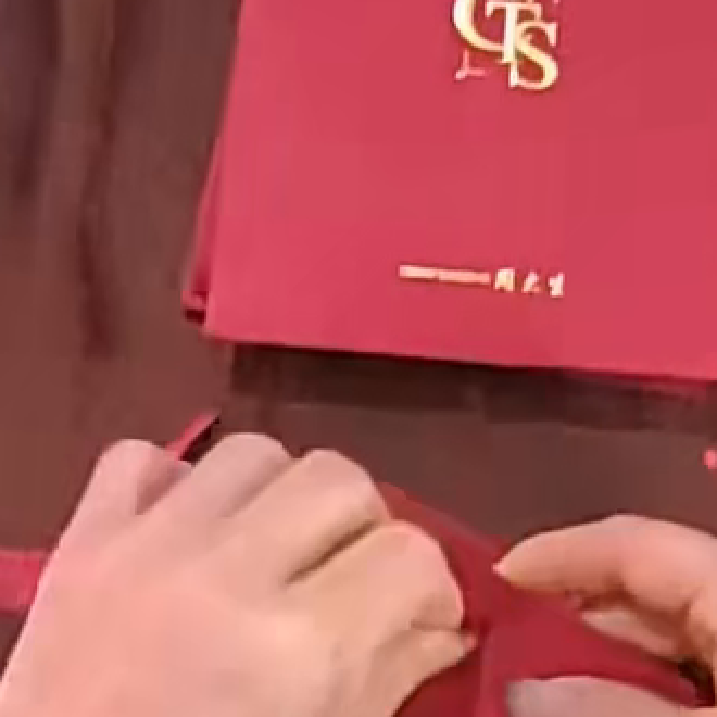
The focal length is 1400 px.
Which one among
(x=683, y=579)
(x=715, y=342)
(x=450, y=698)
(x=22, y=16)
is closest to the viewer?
(x=683, y=579)

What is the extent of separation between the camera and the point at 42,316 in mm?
378

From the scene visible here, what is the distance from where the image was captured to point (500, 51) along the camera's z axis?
14.39 inches

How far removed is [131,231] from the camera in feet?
1.240

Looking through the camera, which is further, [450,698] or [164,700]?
[450,698]

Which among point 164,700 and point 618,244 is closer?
point 164,700

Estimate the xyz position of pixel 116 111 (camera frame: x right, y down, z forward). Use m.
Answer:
(-0.066, -0.067, 0.390)

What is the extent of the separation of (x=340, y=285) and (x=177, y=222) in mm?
53

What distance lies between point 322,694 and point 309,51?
18.2 cm

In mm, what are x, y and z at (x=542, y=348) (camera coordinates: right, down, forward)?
(47, -2, 356)

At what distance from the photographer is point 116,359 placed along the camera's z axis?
37.3cm

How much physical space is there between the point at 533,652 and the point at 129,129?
18.1 cm

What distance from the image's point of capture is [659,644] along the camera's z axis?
11.65 inches

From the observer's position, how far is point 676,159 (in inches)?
14.15

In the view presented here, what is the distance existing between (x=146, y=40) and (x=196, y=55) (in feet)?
0.049

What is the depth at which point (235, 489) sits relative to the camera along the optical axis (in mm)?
277

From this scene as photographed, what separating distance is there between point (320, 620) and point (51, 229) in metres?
0.172

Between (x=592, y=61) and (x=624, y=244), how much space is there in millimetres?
49

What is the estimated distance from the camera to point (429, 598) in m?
0.277

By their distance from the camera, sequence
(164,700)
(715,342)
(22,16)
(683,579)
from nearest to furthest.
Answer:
(164,700), (683,579), (715,342), (22,16)

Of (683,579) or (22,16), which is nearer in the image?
(683,579)

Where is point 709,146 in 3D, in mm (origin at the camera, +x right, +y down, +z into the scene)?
(90, -54, 360)

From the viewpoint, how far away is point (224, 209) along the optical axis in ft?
1.169
